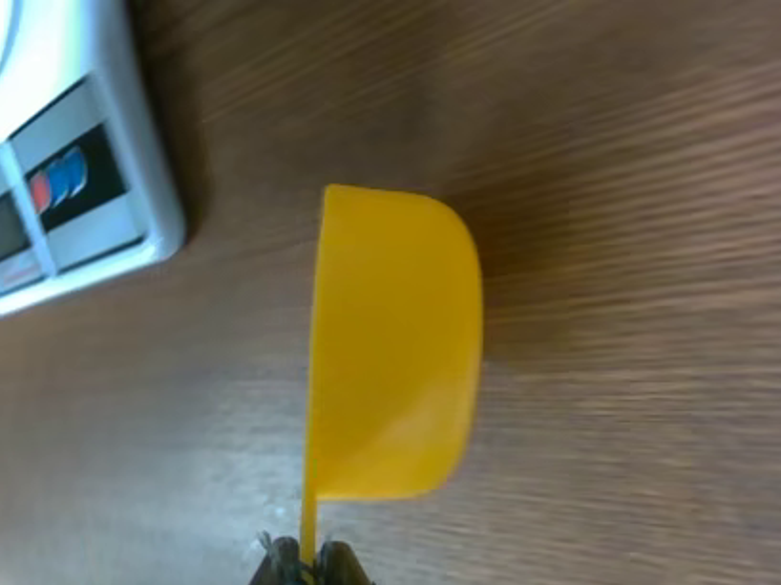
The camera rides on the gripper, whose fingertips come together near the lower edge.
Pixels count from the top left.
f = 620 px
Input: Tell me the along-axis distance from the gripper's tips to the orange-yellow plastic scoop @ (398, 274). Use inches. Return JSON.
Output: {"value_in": 1.1}
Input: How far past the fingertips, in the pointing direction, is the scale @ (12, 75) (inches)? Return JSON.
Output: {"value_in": 6.9}
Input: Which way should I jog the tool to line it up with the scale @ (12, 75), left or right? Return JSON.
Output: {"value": "left"}
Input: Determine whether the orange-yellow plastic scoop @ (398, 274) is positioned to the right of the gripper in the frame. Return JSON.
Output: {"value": true}
